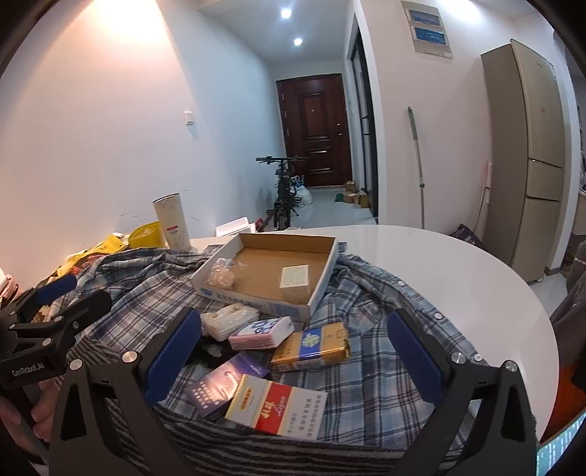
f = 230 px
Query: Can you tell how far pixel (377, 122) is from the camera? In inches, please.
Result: 55.1 in
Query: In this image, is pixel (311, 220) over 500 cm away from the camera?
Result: no
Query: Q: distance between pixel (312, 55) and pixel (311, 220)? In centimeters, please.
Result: 281.9 cm
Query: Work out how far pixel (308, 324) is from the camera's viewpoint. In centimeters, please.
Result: 29.7 cm
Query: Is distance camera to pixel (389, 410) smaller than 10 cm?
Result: no
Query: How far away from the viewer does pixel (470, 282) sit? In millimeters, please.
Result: 329 mm
